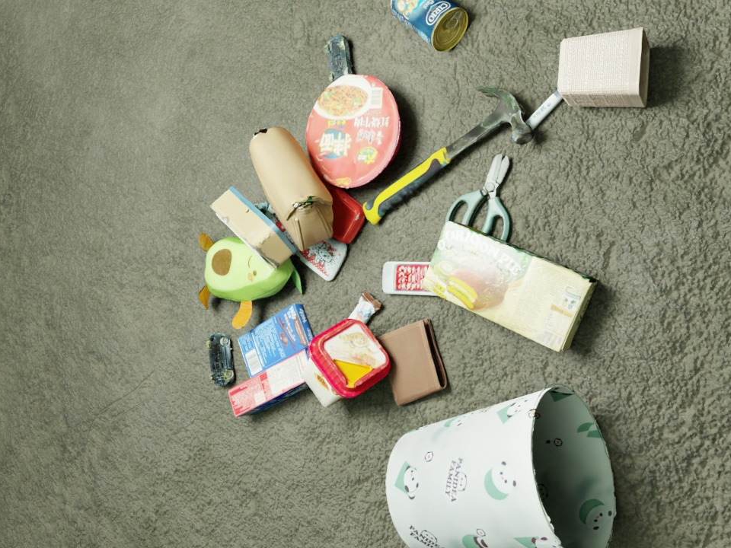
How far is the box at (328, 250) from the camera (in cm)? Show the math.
Endpoints: (267, 204), (325, 280)
Physical size: about 17.4 cm
Apparent size = sqrt((325 - 267)^2 + (280 - 204)^2) = 96 px
Focal length: about 700 px
Depth = focal length * physical size / apparent size = 700 * 17.4 / 96 = 126.9 cm
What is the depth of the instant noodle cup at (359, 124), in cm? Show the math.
Endpoints: (351, 73), (351, 188)
Physical size: about 19.8 cm
Apparent size = 188 - 73 = 115 px
Depth = focal length * physical size / apparent size = 700 * 19.8 / 115 = 120.5 cm
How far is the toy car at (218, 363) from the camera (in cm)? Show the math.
Endpoints: (217, 332), (225, 386)
Physical size: about 10.6 cm
Apparent size = sqrt((225 - 217)^2 + (386 - 332)^2) = 55 px
Depth = focal length * physical size / apparent size = 700 * 10.6 / 55 = 134.9 cm
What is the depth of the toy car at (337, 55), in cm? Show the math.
Endpoints: (335, 35), (342, 76)
Physical size: about 7.3 cm
Apparent size = sqrt((342 - 335)^2 + (76 - 35)^2) = 42 px
Depth = focal length * physical size / apparent size = 700 * 7.3 / 42 = 121.7 cm
